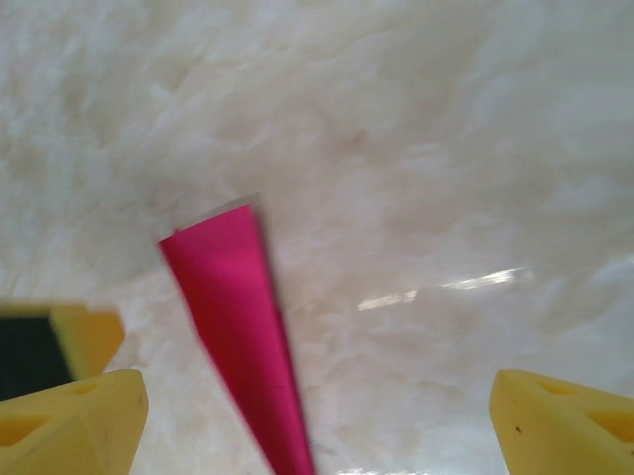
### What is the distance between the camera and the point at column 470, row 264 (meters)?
0.160 m.

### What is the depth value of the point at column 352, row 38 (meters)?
0.189 m.

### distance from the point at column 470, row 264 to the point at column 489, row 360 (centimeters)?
3.9 cm.

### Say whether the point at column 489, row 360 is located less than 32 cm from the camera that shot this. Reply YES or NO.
YES.

